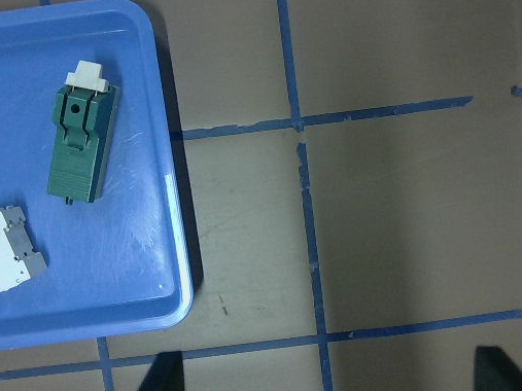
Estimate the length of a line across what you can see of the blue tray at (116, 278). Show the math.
True size ≈ 33.5 cm
Edge pixels: (32, 9), (77, 339)
Apparent size = √((77 - 32)² + (339 - 9)²) = 333 px
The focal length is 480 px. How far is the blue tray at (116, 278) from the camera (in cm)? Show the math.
Distance from the camera = focal length · true size / apparent size = 480 · 33.5 / 333 = 48.3 cm
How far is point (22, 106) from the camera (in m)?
0.491
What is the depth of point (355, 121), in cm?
50.1
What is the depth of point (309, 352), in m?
0.528
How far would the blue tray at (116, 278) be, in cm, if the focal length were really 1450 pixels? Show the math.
Distance from the camera = focal length · true size / apparent size = 1450 · 33.5 / 333 = 145.9 cm
